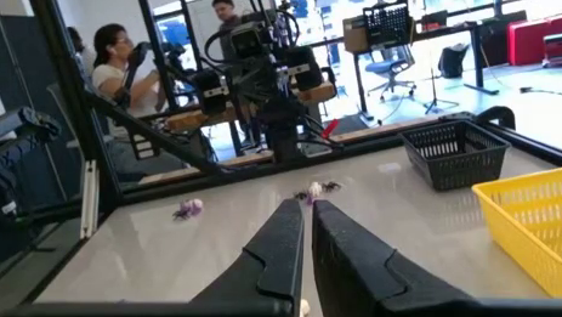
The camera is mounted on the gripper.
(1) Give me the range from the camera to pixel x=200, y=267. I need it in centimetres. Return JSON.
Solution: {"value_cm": 45.8}
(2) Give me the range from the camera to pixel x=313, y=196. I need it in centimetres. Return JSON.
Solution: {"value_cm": 58.6}
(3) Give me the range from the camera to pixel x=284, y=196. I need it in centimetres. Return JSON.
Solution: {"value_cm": 60.7}
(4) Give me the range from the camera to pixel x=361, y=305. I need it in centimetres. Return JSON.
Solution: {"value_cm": 6.8}
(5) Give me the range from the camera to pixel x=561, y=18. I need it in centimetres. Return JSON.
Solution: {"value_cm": 270.7}
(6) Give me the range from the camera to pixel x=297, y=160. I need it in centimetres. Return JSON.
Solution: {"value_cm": 72.0}
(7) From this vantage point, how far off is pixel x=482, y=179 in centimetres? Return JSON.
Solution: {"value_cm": 51.9}
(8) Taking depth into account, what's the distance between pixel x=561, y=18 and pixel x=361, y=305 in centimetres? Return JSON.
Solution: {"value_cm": 340.7}
